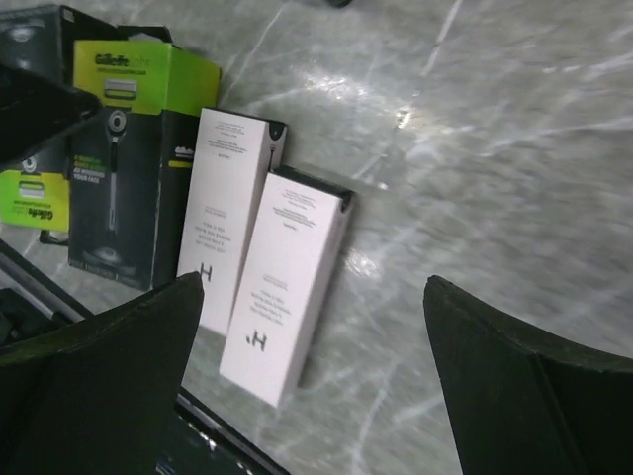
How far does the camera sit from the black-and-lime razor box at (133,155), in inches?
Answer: 11.3 inches
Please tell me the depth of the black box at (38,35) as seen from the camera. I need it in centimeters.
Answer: 31.1 centimeters
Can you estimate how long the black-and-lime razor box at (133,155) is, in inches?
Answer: 7.1 inches
